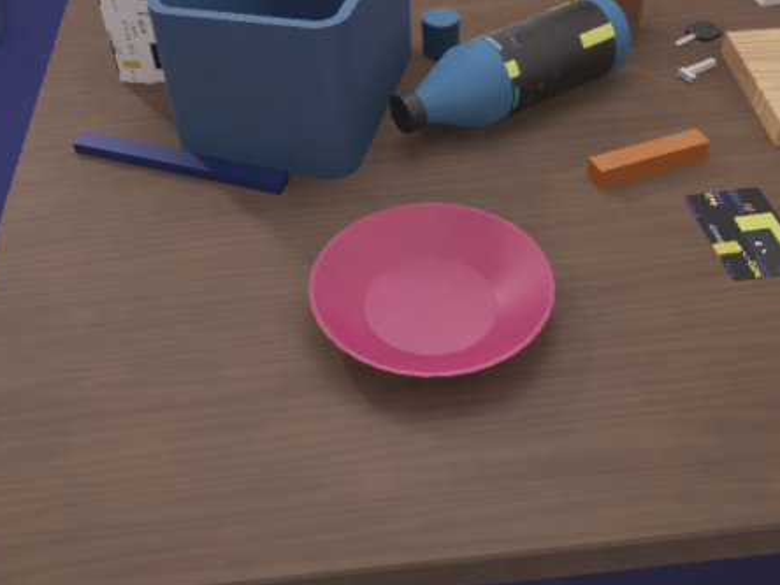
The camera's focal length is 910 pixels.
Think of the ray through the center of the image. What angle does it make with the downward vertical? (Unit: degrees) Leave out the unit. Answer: 45
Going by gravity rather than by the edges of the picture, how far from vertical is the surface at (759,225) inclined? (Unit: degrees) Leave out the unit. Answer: 90
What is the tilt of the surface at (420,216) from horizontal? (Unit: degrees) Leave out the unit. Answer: 37
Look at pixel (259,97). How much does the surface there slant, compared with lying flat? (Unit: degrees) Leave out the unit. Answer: 90
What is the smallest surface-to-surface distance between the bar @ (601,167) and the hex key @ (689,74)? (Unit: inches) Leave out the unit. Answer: 3.2
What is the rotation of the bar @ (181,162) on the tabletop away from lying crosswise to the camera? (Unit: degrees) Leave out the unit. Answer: 20
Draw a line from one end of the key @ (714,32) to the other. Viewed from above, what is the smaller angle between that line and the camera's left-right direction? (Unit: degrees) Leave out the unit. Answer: 37
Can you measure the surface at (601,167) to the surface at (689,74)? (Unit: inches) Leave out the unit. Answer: 6.3
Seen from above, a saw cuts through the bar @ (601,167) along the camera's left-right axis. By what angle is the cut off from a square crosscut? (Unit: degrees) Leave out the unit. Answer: 71
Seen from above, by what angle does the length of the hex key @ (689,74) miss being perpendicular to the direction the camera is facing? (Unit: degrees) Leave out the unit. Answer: 30
